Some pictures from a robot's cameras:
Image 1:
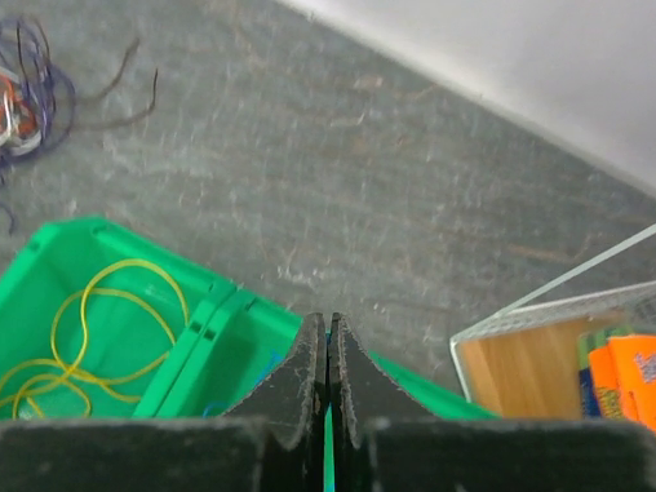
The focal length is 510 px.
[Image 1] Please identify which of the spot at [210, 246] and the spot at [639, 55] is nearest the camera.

spot at [210, 246]

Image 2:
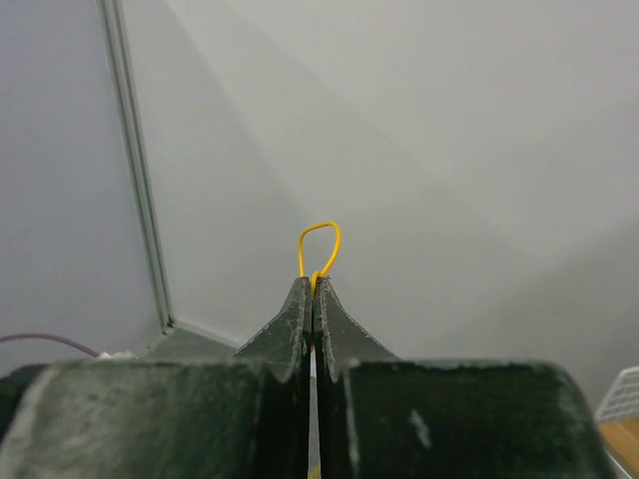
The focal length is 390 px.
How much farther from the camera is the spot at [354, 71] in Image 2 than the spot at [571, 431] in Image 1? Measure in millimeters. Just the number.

593

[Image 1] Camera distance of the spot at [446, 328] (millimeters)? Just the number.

448

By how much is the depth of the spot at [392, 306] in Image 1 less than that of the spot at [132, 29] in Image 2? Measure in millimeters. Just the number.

308

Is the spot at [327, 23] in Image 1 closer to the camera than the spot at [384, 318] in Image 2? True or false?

true

